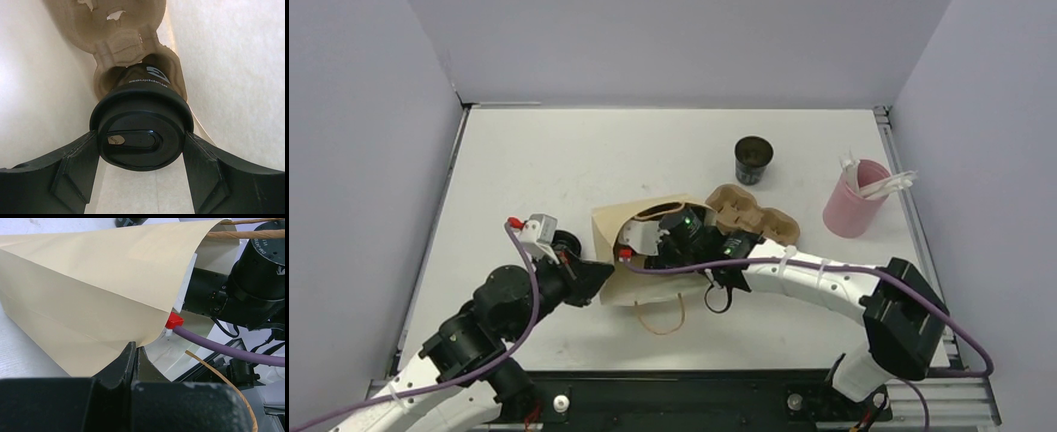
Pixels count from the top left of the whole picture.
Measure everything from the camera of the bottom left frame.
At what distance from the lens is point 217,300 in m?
0.200

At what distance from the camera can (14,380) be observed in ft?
0.109

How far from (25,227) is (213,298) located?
0.389m

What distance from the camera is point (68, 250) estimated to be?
158 millimetres

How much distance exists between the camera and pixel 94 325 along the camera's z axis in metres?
0.159

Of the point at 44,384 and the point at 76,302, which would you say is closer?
the point at 44,384

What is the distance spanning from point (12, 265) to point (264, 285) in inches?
10.00

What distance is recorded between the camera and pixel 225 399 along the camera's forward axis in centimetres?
3.1

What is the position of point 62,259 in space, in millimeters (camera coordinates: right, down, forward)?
(-71, -58, 157)

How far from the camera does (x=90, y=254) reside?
147 mm

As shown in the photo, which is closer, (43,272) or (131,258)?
(131,258)

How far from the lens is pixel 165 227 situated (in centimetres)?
14.0

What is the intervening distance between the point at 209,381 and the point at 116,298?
502 millimetres

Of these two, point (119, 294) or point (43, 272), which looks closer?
point (119, 294)

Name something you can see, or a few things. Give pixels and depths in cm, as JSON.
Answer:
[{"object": "paper bag", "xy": [89, 285], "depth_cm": 14.1}]

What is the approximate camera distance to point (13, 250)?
0.601ft

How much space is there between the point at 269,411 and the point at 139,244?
2.883ft

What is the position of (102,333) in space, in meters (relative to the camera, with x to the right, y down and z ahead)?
(-0.036, 0.007, 0.158)
